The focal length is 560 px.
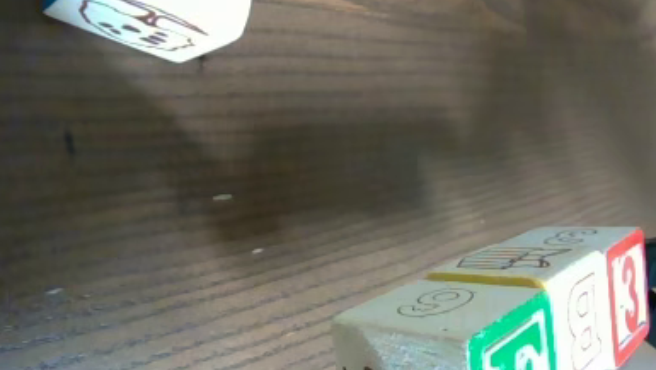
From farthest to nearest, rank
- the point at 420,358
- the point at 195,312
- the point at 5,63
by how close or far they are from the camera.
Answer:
the point at 195,312
the point at 5,63
the point at 420,358

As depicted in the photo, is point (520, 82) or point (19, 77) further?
point (520, 82)

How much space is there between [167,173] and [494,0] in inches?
6.35

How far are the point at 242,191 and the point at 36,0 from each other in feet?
0.203

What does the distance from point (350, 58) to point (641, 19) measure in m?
0.261

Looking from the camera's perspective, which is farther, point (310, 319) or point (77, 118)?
point (310, 319)

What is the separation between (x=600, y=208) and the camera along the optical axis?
0.976 ft

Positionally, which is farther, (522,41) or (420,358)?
(522,41)

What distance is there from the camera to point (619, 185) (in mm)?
314

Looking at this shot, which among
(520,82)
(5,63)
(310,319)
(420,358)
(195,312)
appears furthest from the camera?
(520,82)

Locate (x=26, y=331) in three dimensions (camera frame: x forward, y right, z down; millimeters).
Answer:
(115, -61, 30)

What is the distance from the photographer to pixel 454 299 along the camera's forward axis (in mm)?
100

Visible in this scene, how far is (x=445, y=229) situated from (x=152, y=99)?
117mm

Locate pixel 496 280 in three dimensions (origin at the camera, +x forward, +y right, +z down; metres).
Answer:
(0.106, 0.033, 0.019)

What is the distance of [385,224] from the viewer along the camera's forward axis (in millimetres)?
185

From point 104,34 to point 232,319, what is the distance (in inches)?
2.94

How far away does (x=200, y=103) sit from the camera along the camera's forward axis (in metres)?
0.142

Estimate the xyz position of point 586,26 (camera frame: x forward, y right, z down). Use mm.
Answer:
(288, 138, -84)

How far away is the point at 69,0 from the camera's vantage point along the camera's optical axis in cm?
10.9

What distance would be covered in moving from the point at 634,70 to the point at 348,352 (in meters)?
0.313

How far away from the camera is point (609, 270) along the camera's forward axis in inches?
4.74

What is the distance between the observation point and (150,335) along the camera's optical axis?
0.132m

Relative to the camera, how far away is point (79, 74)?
12.4cm
